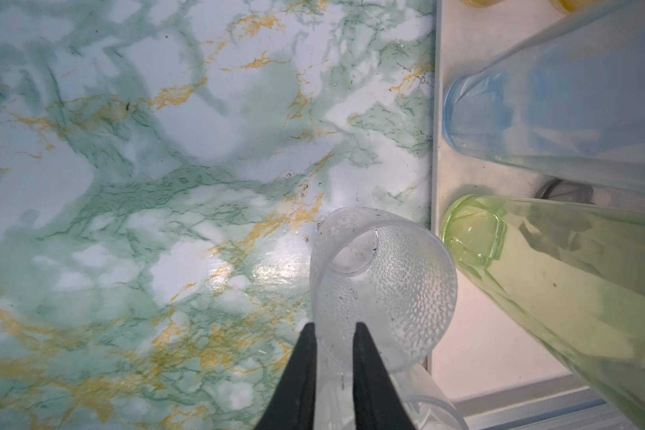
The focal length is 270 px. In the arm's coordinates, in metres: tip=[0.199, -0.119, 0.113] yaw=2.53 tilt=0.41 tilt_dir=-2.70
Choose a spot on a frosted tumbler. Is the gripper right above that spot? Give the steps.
Frosted tumbler: pixel (580, 107)
Spot straight below the gripper: (299, 240)
Error right in the picture ≈ 0.094 m
Error up in the picture ≈ 0.075 m
Picture right, in the arm's axes = (cos(yaw), sin(yaw)) = (cos(2.53), sin(2.53)) = (-0.819, 0.574)
Picture up, in the arm's axes = (-sin(yaw), cos(yaw)) = (-0.574, -0.819)
Move = error right · picture right + error up · picture up = 0.094 · (-0.819, 0.574) + 0.075 · (-0.574, -0.819) = (-0.120, -0.007) m
Target = tip + move = (0.199, -0.119) + (-0.120, -0.007) = (0.079, -0.126) m
Distance to move = √((-0.120)² + (-0.007)²) = 0.120 m
Lined up (within 0.02 m)? 0.120 ≥ 0.02, so no
